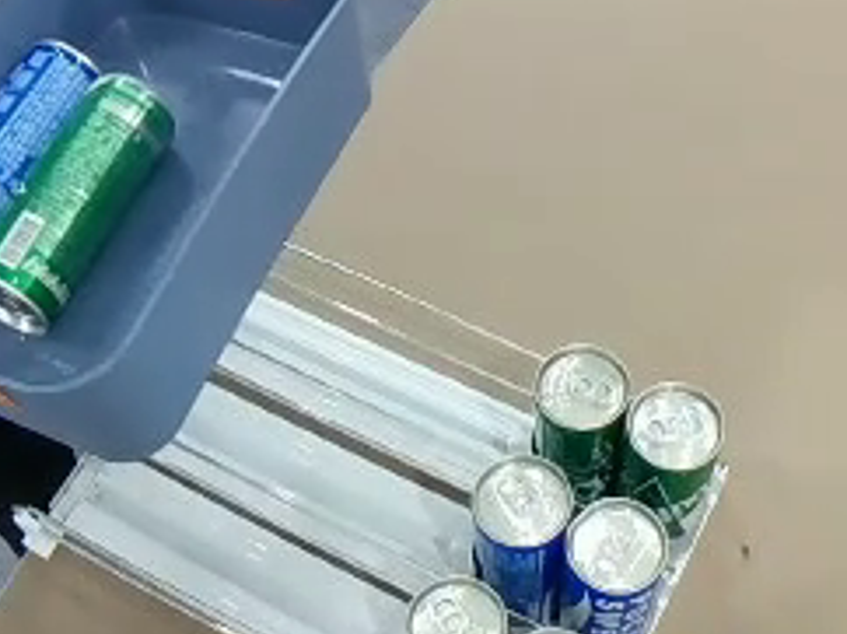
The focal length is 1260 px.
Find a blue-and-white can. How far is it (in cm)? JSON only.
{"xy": [617, 541], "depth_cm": 63.1}
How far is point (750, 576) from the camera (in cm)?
77.5
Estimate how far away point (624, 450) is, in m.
0.677
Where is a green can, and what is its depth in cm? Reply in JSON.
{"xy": [120, 131], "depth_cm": 59.4}
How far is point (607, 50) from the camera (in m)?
0.975
